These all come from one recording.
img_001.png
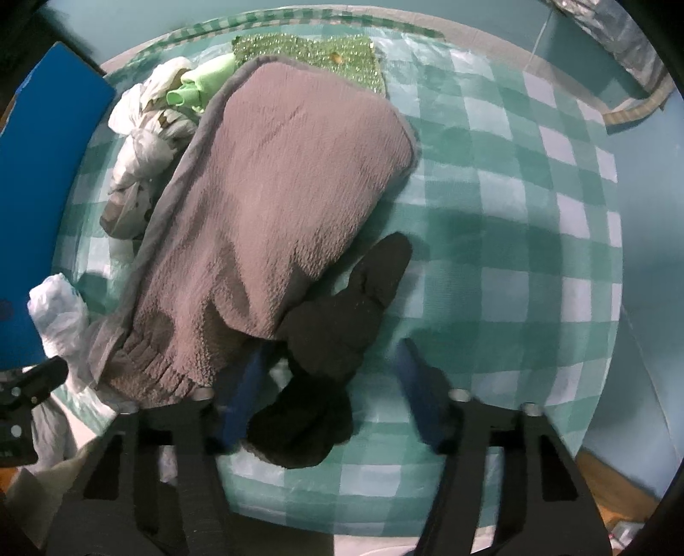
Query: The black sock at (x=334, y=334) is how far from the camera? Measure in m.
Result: 0.102 m from the camera.
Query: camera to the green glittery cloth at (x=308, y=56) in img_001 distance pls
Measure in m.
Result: It's 0.129 m away.
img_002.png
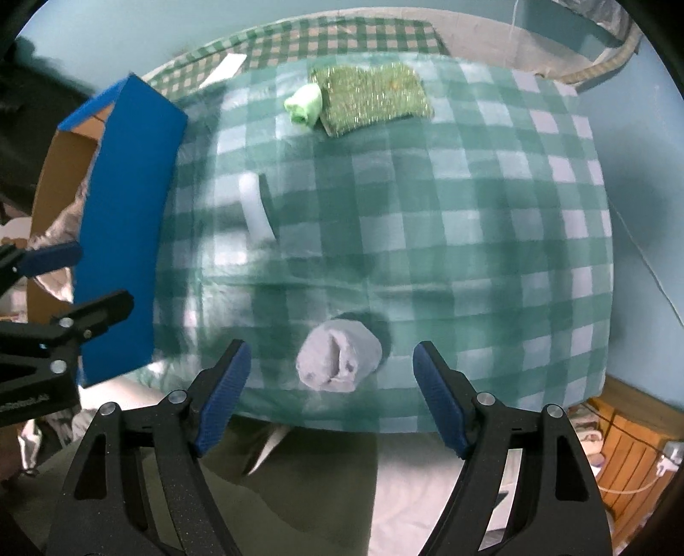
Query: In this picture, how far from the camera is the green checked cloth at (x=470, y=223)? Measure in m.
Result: Estimated at 0.200 m.
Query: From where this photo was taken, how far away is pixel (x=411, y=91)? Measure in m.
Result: 0.199 m from the camera.
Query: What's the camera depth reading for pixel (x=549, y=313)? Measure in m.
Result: It's 0.185 m away.
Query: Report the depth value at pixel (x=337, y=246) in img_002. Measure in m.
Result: Roughly 0.220 m from the viewpoint.
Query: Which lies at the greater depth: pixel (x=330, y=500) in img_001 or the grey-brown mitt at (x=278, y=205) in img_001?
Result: Pixel (x=330, y=500) in img_001, I'd say.
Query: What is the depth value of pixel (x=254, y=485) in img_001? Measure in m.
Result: Its depth is about 0.129 m.
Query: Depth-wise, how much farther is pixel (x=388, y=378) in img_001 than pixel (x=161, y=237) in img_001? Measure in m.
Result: About 0.028 m further away.
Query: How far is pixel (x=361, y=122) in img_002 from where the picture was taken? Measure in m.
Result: I'd say 0.211 m.
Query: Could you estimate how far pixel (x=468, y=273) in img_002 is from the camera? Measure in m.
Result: Approximately 0.201 m.
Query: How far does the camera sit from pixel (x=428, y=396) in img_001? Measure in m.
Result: I'd say 0.077 m.
